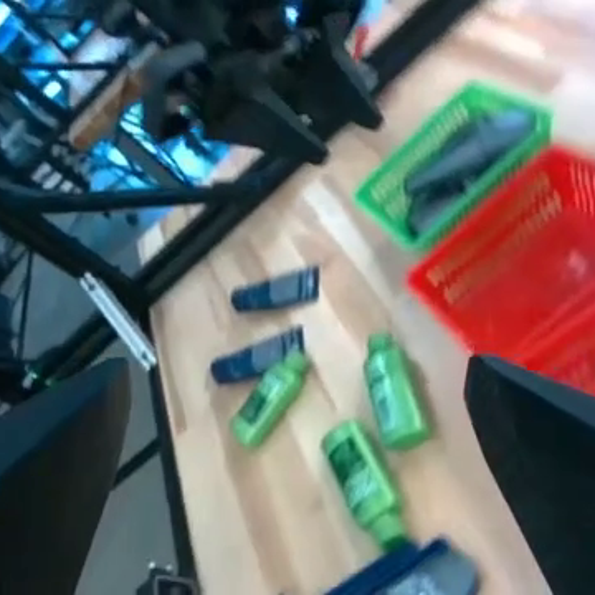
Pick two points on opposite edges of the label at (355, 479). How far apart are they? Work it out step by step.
True size ≈ 4.8 cm
Endpoints: (338, 445), (366, 501)
Size in pixels = sqrt((366 - 338)^2 + (501 - 445)^2) = 63 px
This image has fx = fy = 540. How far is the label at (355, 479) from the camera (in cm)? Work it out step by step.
Distance from the camera = focal length * true size / size in pixels = 540 * 4.8 / 63 = 41.1 cm
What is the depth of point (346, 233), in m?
0.59
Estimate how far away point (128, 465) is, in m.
2.02
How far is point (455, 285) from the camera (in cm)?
43.7
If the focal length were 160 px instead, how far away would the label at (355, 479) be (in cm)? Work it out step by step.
Distance from the camera = focal length * true size / size in pixels = 160 * 4.8 / 63 = 12.2 cm
